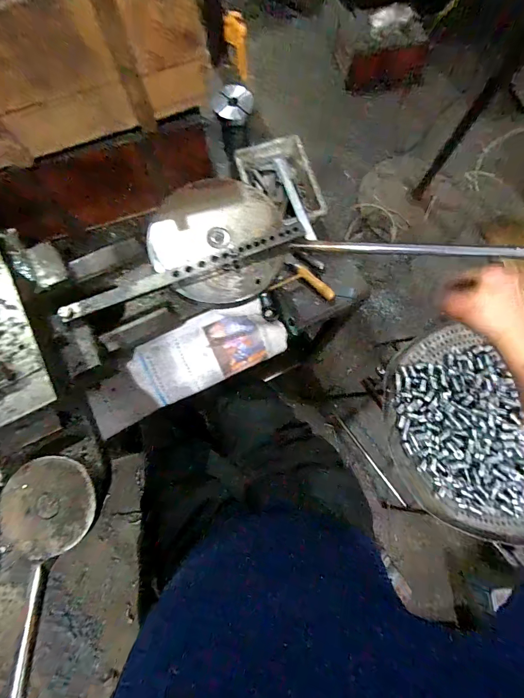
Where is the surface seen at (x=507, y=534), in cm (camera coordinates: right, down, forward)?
(41.0, 30.9, 56.2)

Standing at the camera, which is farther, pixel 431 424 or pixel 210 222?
pixel 431 424

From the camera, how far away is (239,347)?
0.55 meters

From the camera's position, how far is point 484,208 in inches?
57.10

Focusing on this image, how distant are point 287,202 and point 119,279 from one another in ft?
1.08

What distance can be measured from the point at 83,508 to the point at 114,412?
19.6cm

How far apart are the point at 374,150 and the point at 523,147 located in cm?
64.5

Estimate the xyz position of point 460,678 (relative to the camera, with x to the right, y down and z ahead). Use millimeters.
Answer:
(173, 288, 293)

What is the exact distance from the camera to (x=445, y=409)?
1.900ft

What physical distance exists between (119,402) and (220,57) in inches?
29.00

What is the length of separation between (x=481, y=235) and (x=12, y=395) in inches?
67.97

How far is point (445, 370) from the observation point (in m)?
0.61

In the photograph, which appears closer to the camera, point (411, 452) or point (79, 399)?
point (79, 399)

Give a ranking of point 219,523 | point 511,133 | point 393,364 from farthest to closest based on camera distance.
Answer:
1. point 511,133
2. point 393,364
3. point 219,523

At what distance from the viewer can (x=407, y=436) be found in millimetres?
592

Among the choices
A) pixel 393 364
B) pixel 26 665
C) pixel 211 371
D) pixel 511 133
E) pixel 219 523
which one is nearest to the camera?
pixel 26 665

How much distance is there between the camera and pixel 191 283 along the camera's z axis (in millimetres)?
448

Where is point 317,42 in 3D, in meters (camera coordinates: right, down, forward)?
(0.224, -1.239, 1.360)

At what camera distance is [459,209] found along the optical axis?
4.962 feet

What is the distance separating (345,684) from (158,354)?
45.4 centimetres

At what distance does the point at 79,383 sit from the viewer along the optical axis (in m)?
0.41

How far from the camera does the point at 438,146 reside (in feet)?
4.62

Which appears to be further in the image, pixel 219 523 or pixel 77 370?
pixel 219 523
